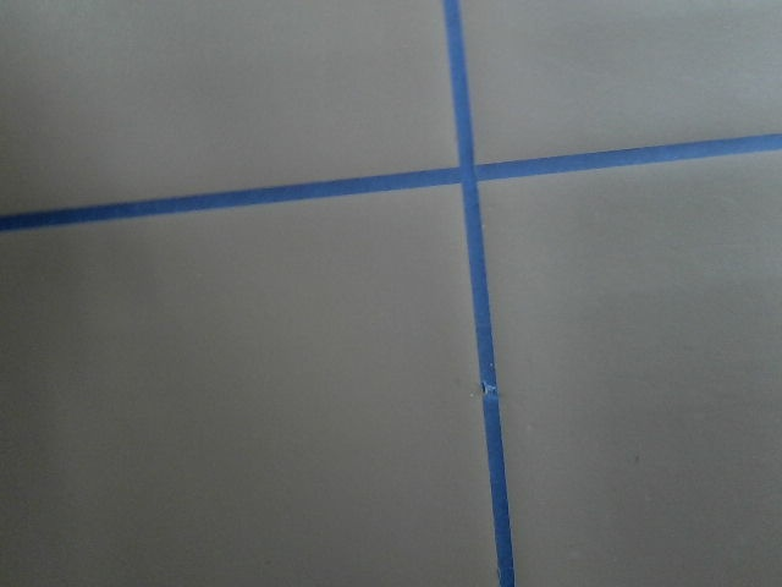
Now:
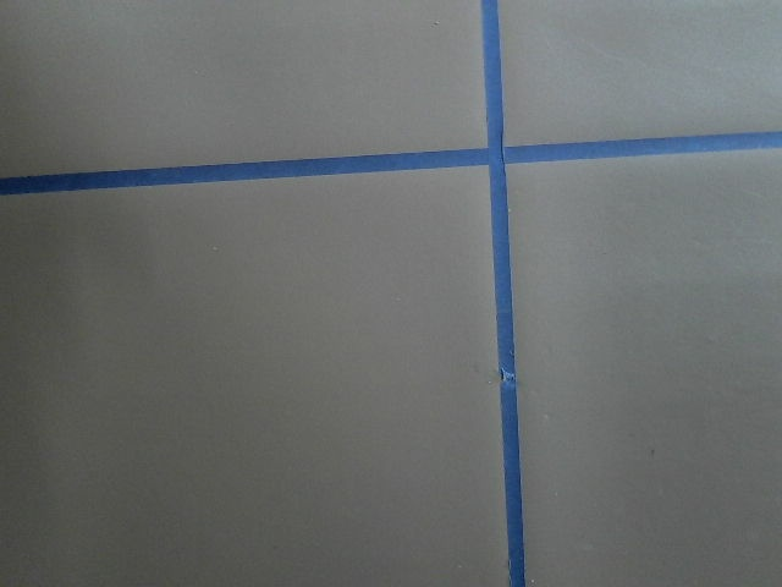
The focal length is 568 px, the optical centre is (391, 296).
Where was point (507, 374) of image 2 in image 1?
[489, 387]
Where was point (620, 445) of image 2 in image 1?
[603, 453]
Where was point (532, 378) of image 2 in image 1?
[513, 390]
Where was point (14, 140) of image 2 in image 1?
[8, 180]
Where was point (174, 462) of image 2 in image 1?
[169, 482]
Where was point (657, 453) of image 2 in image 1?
[642, 459]
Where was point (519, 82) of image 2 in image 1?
[488, 101]
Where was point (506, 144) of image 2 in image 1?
[477, 162]
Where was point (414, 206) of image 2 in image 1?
[390, 226]
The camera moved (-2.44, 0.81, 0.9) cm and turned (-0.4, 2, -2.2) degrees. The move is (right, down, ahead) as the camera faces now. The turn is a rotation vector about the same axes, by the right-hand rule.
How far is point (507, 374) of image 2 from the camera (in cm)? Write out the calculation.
Match in image 1: (489, 387)
Lens distortion: small
With the camera's turn undone = (489, 387) rotated by (0.4, -2, 2.2) degrees = (465, 386)
Shift in x = 465 - 507 = -42 px
Pixels from centre = 465 - 391 = 74 px
Depth = (focal length * move right - pixels from centre * move ahead) / shift = (568 * (-2.44) - 74 * 0.9) / (-42) = (-1385.92 - 66.6) / (-42) = -1452.52 / (-42) = 34.6 cm
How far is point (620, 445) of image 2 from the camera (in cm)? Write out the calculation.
Match in image 1: (603, 453)
Lens distortion: small
With the camera's turn undone = (603, 453) rotated by (0.4, -2, 2.2) degrees = (574, 454)
Shift in x = 574 - 620 = -46 px
Pixels from centre = 574 - 391 = 183 px
Depth = (focal length * move right - pixels from centre * move ahead) / shift = (568 * (-2.44) - 183 * 0.9) / (-46) = (-1385.92 - 164.7) / (-46) = -1550.62 / (-46) = 33.7 cm
